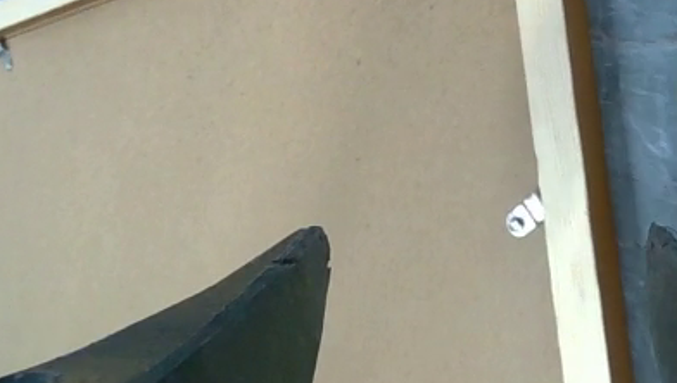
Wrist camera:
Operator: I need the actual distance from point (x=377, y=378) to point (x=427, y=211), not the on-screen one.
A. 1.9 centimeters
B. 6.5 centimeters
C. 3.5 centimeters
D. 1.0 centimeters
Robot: B
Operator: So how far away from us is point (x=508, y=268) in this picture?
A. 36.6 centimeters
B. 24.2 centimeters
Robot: B
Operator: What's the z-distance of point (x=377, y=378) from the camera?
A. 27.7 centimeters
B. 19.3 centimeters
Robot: A
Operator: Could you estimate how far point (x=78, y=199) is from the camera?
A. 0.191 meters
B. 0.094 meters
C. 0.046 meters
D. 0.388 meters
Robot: D
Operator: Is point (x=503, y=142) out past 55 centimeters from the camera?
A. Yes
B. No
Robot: B
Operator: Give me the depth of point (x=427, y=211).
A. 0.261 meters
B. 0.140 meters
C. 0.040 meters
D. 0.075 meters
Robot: A
